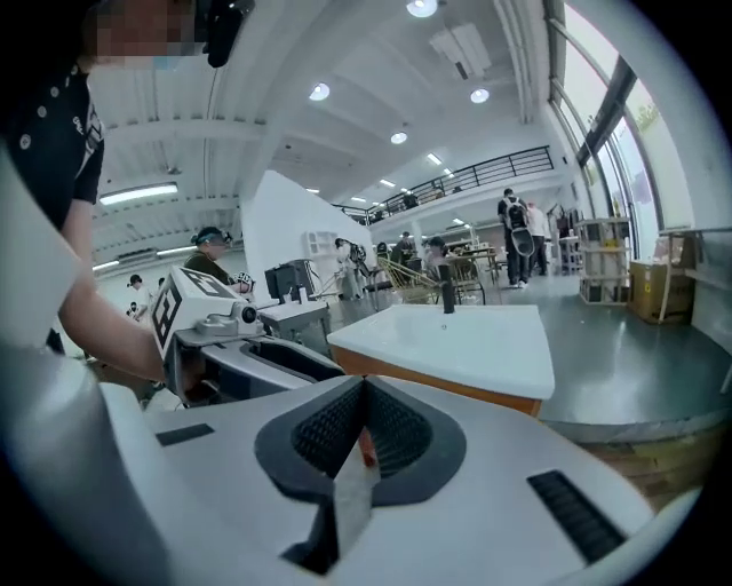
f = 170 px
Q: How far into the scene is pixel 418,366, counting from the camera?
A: It's roughly 13.2 in from the lens.
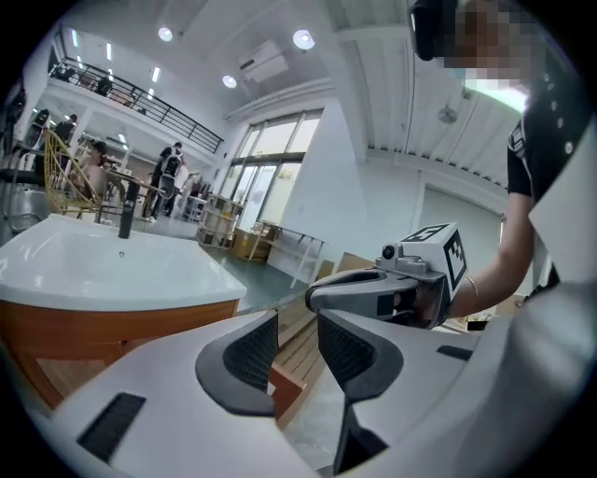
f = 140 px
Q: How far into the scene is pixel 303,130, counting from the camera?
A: It's roughly 135.1 in from the lens.
